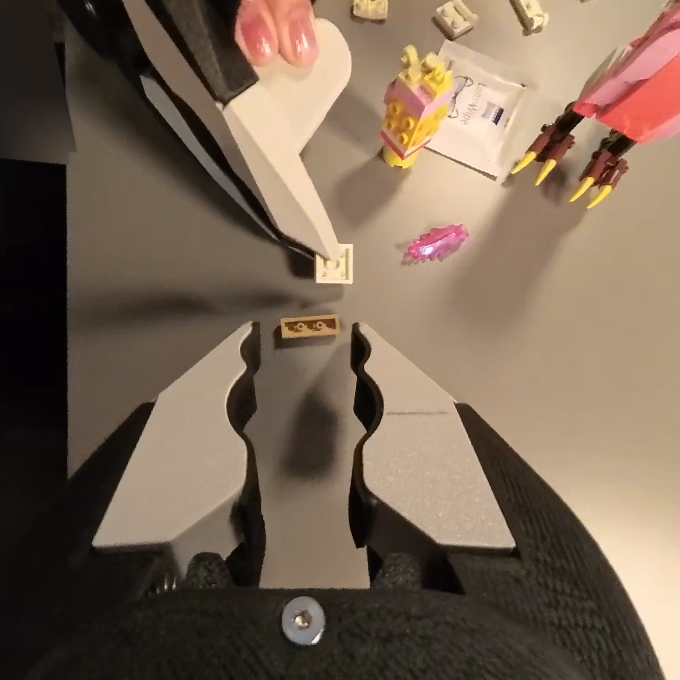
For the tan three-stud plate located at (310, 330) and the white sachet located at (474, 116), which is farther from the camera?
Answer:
white sachet
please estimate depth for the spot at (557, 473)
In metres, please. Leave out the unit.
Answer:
0.161
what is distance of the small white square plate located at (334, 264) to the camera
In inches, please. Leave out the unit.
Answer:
6.2
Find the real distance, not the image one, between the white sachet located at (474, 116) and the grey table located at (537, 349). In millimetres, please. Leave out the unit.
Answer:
113
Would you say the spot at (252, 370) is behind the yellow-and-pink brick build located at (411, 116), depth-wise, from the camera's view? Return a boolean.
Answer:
false
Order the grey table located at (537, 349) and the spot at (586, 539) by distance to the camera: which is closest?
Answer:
spot at (586, 539)
